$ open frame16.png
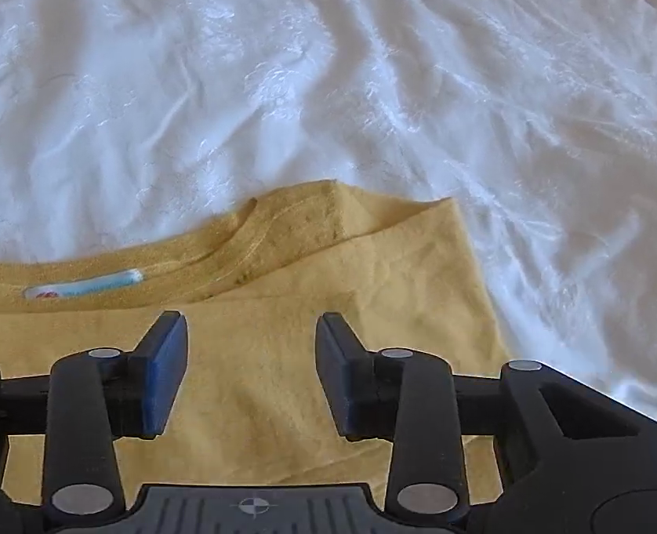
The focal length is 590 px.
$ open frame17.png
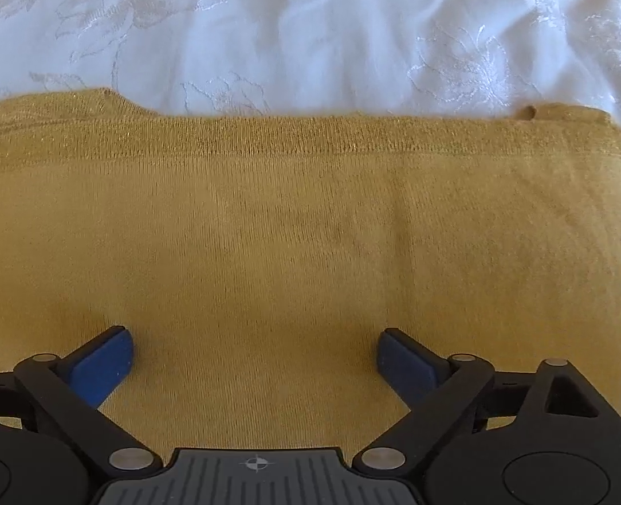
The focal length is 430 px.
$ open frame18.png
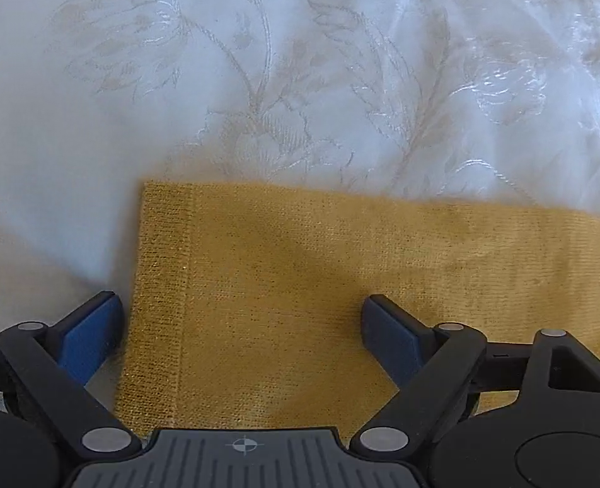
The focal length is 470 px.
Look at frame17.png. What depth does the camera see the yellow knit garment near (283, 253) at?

0.148 metres

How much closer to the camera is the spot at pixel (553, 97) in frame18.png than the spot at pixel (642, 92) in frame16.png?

0.323 metres

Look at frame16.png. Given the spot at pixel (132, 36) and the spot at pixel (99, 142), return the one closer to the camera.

The spot at pixel (99, 142)

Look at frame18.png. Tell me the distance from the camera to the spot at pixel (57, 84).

0.130 metres

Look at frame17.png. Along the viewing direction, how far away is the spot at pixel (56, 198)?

0.138 metres

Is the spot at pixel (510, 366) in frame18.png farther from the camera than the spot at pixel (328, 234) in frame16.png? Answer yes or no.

No

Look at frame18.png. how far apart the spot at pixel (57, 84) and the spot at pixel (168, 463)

0.124 metres

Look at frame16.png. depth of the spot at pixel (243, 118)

0.360 metres

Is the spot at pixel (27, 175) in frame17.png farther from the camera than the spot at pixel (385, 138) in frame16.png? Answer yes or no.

No

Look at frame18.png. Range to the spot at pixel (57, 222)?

0.121 metres

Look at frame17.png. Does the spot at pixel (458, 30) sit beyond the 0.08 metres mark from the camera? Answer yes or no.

Yes

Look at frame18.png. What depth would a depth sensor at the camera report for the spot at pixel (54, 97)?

0.128 metres

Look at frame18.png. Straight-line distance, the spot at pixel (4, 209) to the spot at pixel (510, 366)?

0.137 metres

